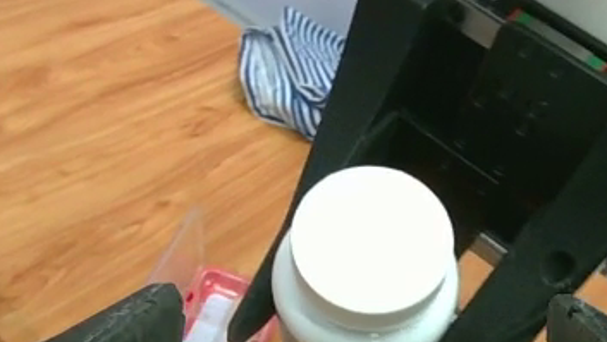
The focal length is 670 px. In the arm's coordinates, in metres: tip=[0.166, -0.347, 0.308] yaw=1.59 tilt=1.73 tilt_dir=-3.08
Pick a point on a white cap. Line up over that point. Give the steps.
White cap: pixel (372, 232)
Going straight down, the gripper lands at: (355, 311)
Gap right in the picture ≈ 0.001 m
Gap up in the picture ≈ 0.018 m
Picture right, in the arm's axes = (cos(yaw), sin(yaw)) = (cos(1.59), sin(1.59)) = (-0.019, 1.000)
Picture up, in the arm's axes = (-sin(yaw), cos(yaw)) = (-1.000, -0.019)
Move = gap right * picture right + gap up * picture up = 0.001 * (-0.019, 1.000) + 0.018 * (-1.000, -0.019) = (-0.018, 0.001) m
Target = tip + move = (0.166, -0.347) + (-0.018, 0.001) = (0.148, -0.346) m
Distance to move = sqrt((-0.018)^2 + 0.001^2) = 0.018 m
Lined up to begin with (within 0.02 m)? 0.018 < 0.02, so yes
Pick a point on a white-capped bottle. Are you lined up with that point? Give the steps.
White-capped bottle: pixel (363, 277)
Going straight down, the gripper lands at: (355, 311)
Gap right in the picture ≈ 0.000 m
Gap up in the picture ≈ 0.007 m
Picture right, in the arm's axes = (cos(yaw), sin(yaw)) = (cos(1.59), sin(1.59)) = (-0.019, 1.000)
Picture up, in the arm's axes = (-sin(yaw), cos(yaw)) = (-1.000, -0.019)
Move = gap right * picture right + gap up * picture up = 0.000 * (-0.019, 1.000) + 0.007 * (-1.000, -0.019) = (-0.007, 0.000) m
Target = tip + move = (0.166, -0.347) + (-0.007, 0.000) = (0.159, -0.347) m
Distance to move = sqrt((-0.007)^2 + 0.000^2) = 0.007 m
Lined up (within 0.02 m)? 0.007 < 0.02, so yes
